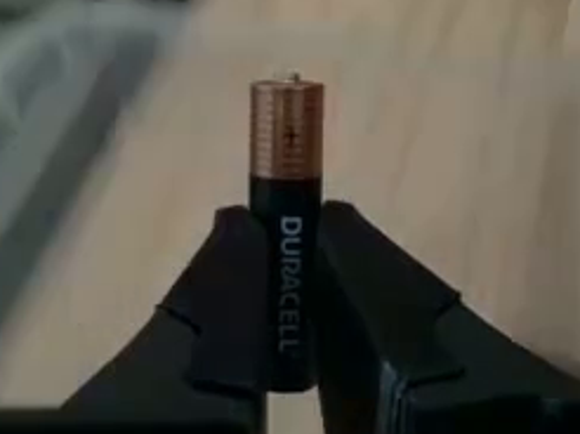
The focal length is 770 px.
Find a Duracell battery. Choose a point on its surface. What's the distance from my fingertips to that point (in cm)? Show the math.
Where the fingertips would meet: at (267, 246), depth ≈ 11.0 cm
Duracell battery: at (281, 97), depth ≈ 10.0 cm
Ahead = object depth - fingertip depth = 10.0 - 11.0 = -1.0 cm
Right of the fingertips ≈ 0.1 cm
Down from the fingertips ≈ -2.1 cm
Total distance = √(ahead² + right² + down²) = √((-1.0)² + 0.1² + (-2.1)²) = 2.3 cm
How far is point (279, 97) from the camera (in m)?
0.100
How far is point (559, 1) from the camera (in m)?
0.428
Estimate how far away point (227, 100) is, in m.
0.463
